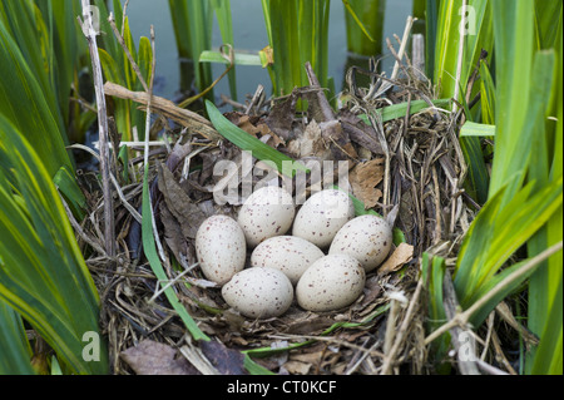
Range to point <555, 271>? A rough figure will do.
44 centimetres
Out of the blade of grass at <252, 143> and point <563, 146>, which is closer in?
Point <563, 146>
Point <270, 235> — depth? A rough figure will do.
63 centimetres
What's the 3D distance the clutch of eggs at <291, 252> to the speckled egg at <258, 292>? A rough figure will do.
5 centimetres
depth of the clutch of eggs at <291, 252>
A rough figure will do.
60 centimetres
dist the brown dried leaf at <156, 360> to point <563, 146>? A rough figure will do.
26 centimetres
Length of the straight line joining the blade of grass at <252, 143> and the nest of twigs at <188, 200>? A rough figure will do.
6 centimetres
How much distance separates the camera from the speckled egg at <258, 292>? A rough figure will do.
56 centimetres
